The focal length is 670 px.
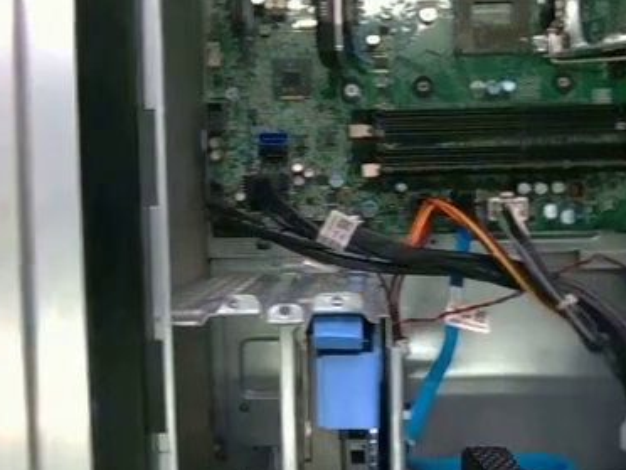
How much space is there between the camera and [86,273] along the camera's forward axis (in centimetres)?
21.9

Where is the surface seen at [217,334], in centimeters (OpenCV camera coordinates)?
(-5.5, 5.7, 39.0)

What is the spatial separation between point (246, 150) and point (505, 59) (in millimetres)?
149

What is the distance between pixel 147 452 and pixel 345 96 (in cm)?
21.5

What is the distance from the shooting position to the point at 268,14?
0.361 meters

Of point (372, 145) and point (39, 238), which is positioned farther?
point (39, 238)

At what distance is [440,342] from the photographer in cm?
38.4

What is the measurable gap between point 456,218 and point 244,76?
14.0cm

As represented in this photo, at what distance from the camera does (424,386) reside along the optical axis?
12.62 inches

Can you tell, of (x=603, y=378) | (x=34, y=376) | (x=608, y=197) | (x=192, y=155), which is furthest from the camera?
(x=34, y=376)

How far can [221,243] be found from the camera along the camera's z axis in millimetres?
380

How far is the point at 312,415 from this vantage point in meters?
0.236

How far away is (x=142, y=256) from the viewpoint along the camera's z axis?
0.725 ft

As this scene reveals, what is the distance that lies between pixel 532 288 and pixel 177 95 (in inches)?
7.40

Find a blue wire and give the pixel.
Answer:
[436, 378]

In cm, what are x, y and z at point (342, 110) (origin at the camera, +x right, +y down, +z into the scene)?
(1.6, -6.8, 36.4)

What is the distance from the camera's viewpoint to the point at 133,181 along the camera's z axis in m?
0.216

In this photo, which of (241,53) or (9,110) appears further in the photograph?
(9,110)
